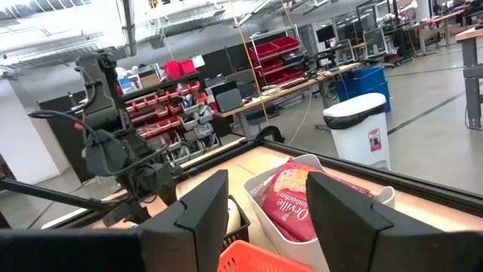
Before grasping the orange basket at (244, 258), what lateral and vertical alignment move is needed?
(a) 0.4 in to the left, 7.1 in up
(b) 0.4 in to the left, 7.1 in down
b
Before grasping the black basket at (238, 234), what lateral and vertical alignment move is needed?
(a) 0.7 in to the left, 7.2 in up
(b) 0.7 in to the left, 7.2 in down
b
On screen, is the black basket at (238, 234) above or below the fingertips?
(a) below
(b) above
a
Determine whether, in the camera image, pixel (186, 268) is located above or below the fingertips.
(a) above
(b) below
b
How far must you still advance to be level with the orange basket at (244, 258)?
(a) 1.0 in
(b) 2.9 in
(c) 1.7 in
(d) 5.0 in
d
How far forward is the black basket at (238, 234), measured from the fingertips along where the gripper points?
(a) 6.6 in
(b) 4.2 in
a
